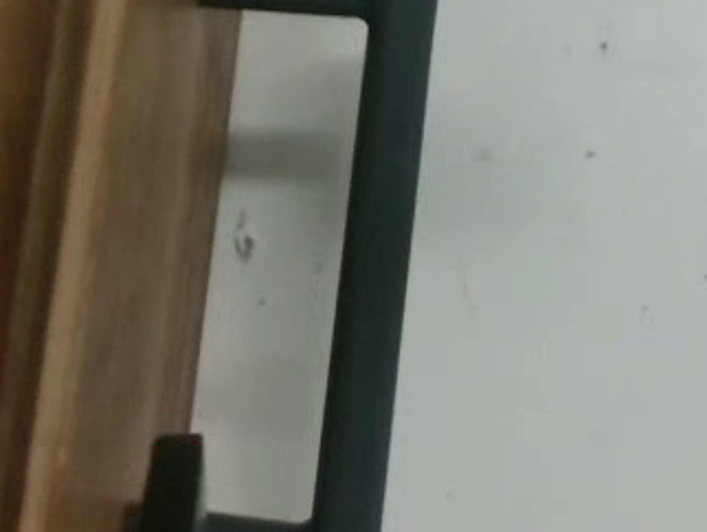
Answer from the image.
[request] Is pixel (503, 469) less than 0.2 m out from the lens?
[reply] No
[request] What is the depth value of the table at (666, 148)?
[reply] Somewhere near 35.6 cm.
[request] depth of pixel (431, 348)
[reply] 35.4 cm or so.
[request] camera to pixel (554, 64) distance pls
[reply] Close to 36.3 cm.
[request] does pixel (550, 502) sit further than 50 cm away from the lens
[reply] No
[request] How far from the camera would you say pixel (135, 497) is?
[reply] Approximately 29.5 cm.
